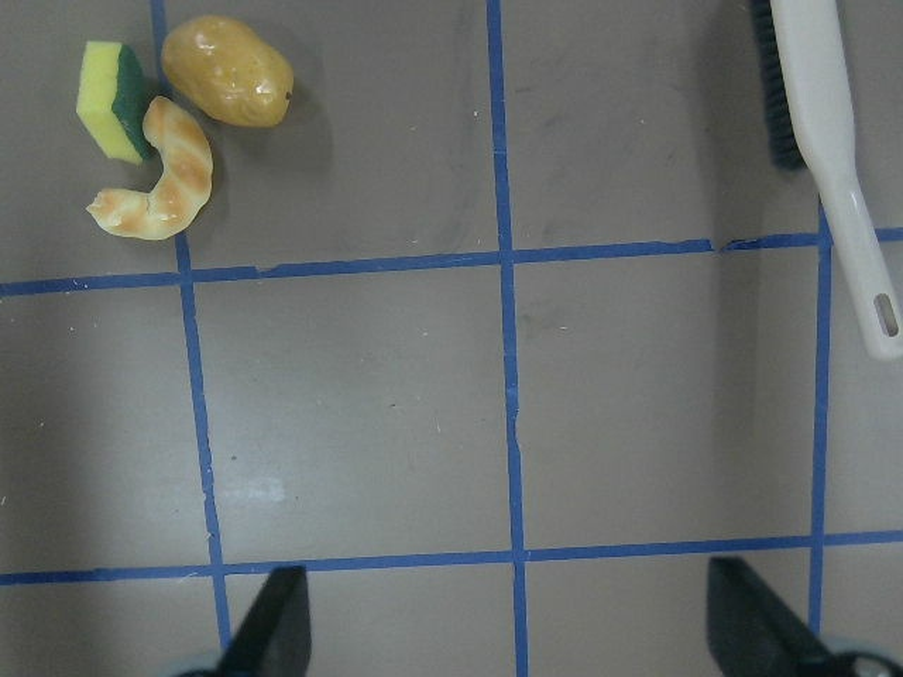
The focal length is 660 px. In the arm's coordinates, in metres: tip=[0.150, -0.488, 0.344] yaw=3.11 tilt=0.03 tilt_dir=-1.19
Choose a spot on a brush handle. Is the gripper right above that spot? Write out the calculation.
Brush handle: pixel (807, 27)
Spot straight below the gripper: (479, 380)
Gap right in the image ≈ 0.214 m
Gap up in the image ≈ 0.233 m
Image right, in the arm's axes = (cos(yaw), sin(yaw)) = (cos(3.11), sin(3.11)) = (-1.000, 0.032)
Image up, in the arm's axes = (-sin(yaw), cos(yaw)) = (-0.032, -1.000)
Move = gap right × image right + gap up × image up = 0.214 × (-1.000, 0.032) + 0.233 × (-0.032, -1.000) = (-0.221, -0.226) m
Target = tip + move = (0.150, -0.488) + (-0.221, -0.226) = (-0.071, -0.714) m
Distance to move = √((-0.221)² + (-0.226)²) = 0.316 m
Lined up (within 0.02 m)? 0.316 ≥ 0.02, so no
